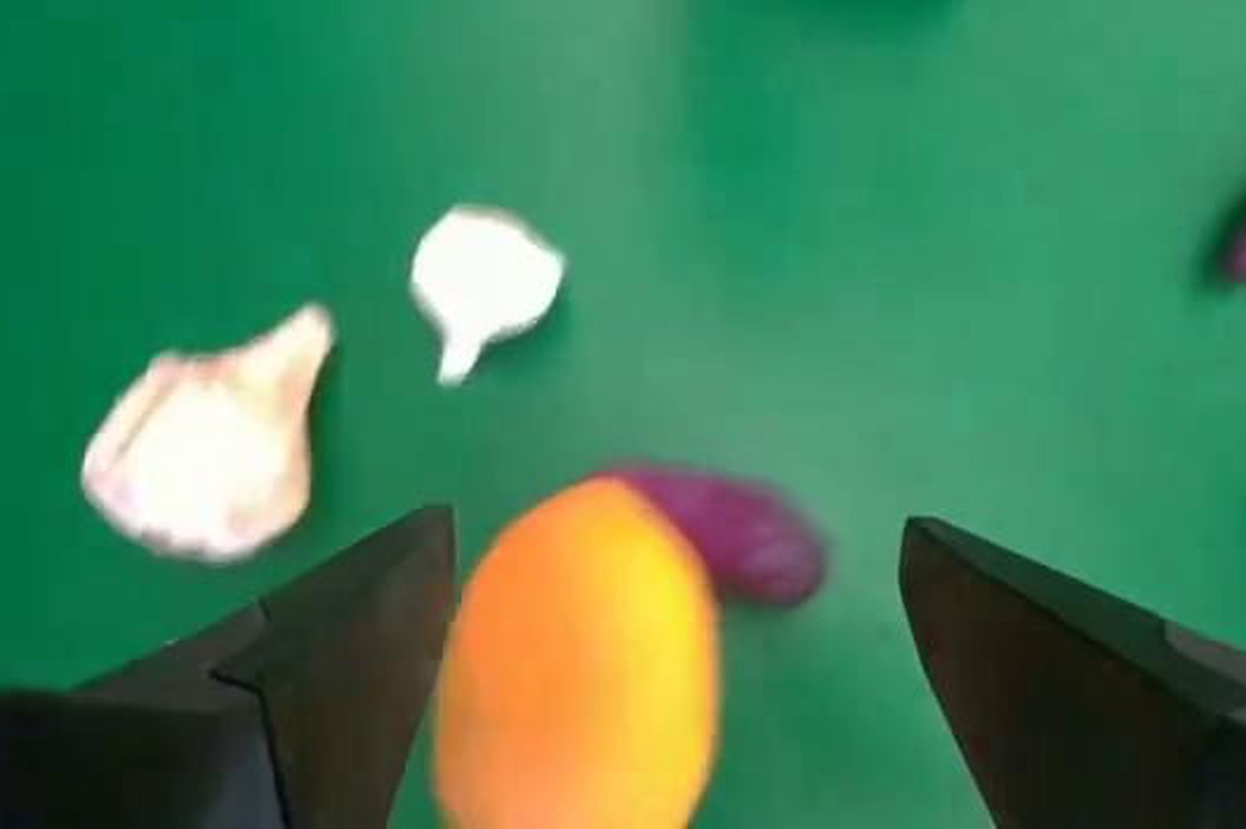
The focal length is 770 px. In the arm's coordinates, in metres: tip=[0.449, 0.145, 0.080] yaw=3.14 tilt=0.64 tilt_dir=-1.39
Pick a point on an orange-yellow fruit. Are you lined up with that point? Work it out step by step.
Orange-yellow fruit: at (578, 674)
Spot straight below the gripper: (700, 562)
Error right in the picture: about -0.021 m
Error up in the picture: about -0.020 m
Picture right, in the arm's axes = (cos(yaw), sin(yaw)) = (cos(3.14), sin(3.14)) = (-1.000, 0.002)
Picture up, in the arm's axes = (-sin(yaw), cos(yaw)) = (-0.002, -1.000)
Move = error right * picture right + error up * picture up = -0.021 * (-1.000, 0.002) + (-0.020) * (-0.002, -1.000) = (0.021, 0.020) m
New position = tip + move = (0.449, 0.145) + (0.021, 0.020) = (0.470, 0.165) m
Distance to move = sqrt(0.021^2 + 0.020^2) = 0.029 m
Lined up (within 0.02 m)? 0.029 >= 0.02, so no
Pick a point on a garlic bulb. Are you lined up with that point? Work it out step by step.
Garlic bulb: at (196, 460)
Spot straight below the gripper: (700, 562)
Error right in the picture: about -0.106 m
Error up in the picture: about 0.021 m
Picture right, in the arm's axes = (cos(yaw), sin(yaw)) = (cos(3.14), sin(3.14)) = (-1.000, 0.002)
Picture up, in the arm's axes = (-sin(yaw), cos(yaw)) = (-0.002, -1.000)
Move = error right * picture right + error up * picture up = -0.106 * (-1.000, 0.002) + 0.021 * (-0.002, -1.000) = (0.106, -0.021) m
New position = tip + move = (0.449, 0.145) + (0.106, -0.021) = (0.555, 0.124) m
Distance to move = sqrt(0.106^2 + (-0.021)^2) = 0.108 m
Lined up (within 0.02 m)? 0.108 >= 0.02, so no
